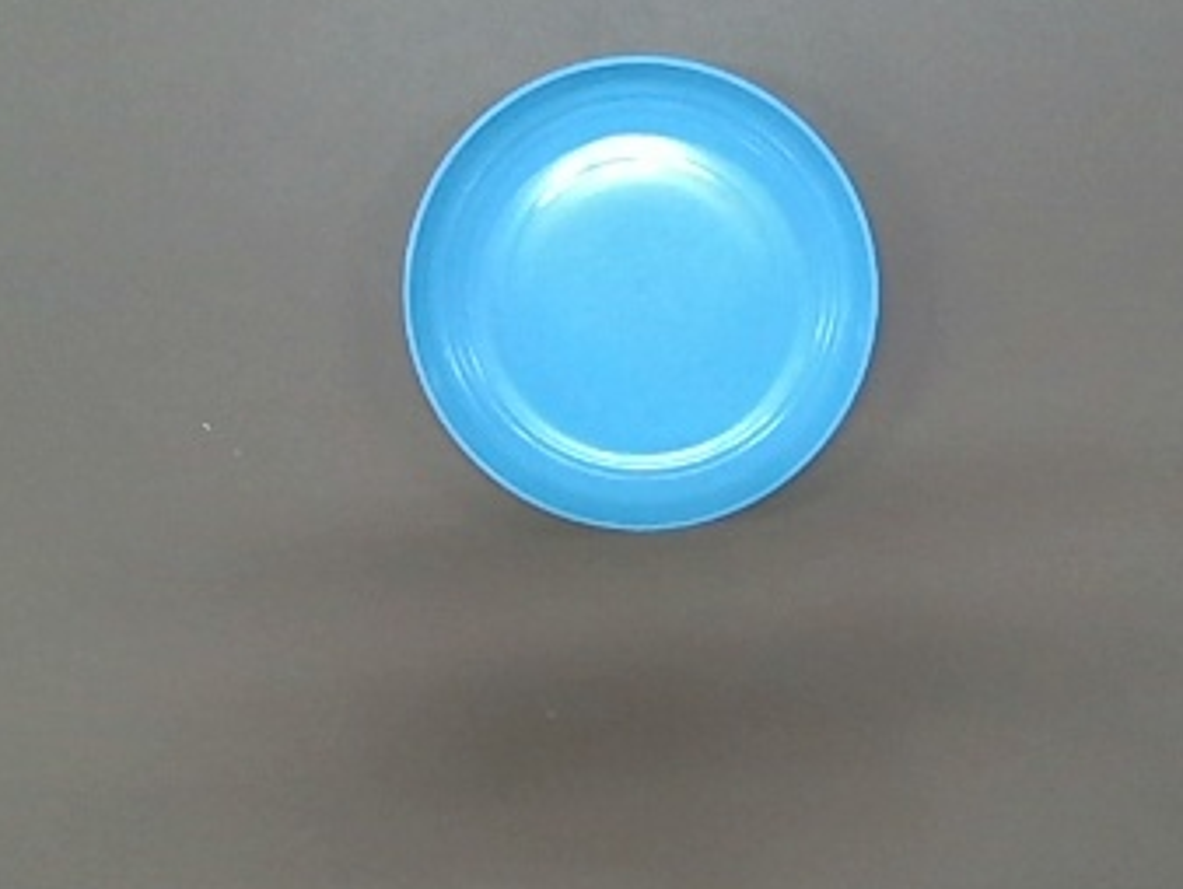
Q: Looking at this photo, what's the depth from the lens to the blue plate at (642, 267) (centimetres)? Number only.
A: 58.1
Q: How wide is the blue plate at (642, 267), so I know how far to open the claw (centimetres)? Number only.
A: 19.6
